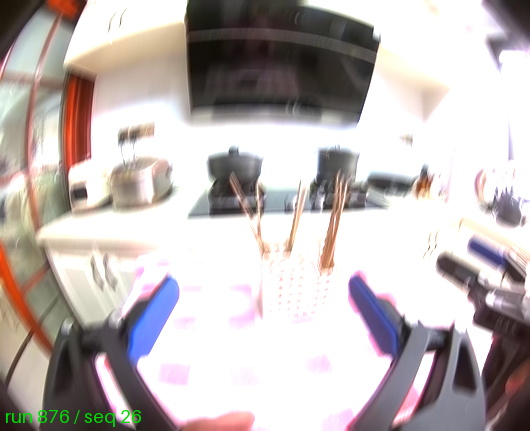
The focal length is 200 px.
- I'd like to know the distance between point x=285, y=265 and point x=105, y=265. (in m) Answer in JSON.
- {"value_m": 0.672}
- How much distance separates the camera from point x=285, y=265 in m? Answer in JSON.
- {"value_m": 0.309}
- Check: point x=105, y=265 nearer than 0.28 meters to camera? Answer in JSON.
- {"value": false}
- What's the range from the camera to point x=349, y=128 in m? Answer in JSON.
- {"value_m": 1.100}
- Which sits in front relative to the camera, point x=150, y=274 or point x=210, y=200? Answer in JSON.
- {"value": "point x=150, y=274"}
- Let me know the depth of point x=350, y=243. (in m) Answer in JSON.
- {"value_m": 0.647}
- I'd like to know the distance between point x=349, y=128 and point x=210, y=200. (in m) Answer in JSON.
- {"value_m": 0.943}
